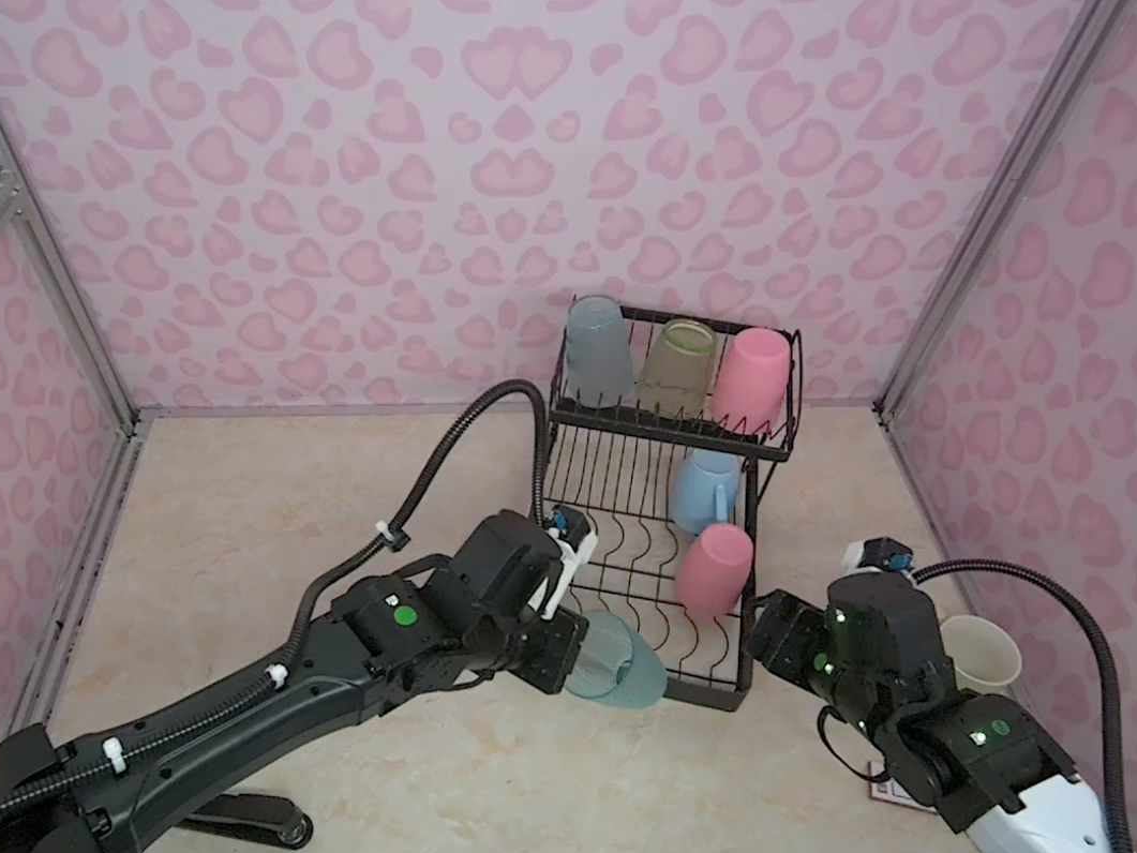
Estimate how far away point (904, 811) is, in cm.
84.9
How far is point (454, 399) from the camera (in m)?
1.250
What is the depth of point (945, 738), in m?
0.514
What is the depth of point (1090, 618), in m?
0.598
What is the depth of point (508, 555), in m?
0.551
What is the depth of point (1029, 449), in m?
0.980
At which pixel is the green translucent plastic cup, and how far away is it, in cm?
(671, 388), 93.8 cm
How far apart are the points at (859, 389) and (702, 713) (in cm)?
63.2
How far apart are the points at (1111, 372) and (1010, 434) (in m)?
0.172
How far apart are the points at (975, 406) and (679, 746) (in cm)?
62.9
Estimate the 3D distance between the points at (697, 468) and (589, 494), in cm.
16.0
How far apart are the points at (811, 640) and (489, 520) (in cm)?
32.0
